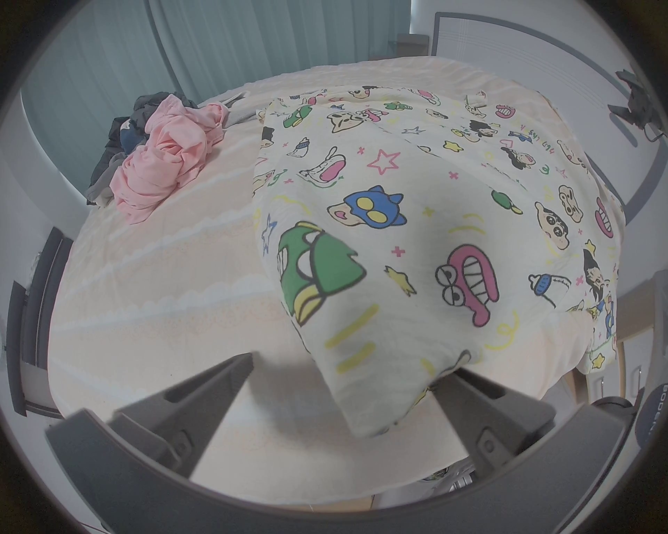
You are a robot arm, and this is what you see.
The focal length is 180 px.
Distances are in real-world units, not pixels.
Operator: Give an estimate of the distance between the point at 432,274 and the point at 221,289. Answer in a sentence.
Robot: That's roughly 143 millimeters.
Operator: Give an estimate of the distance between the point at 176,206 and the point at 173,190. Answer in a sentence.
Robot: That's roughly 55 millimeters.
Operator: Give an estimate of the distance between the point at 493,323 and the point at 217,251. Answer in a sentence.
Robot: That's roughly 205 millimeters.
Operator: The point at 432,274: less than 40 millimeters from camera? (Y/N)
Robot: N
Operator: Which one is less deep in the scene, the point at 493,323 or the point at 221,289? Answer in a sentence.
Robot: The nearer one is the point at 493,323.
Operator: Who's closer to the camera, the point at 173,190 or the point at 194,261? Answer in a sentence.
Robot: The point at 194,261 is in front.
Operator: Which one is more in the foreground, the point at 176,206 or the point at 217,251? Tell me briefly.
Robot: The point at 217,251, by the look of it.
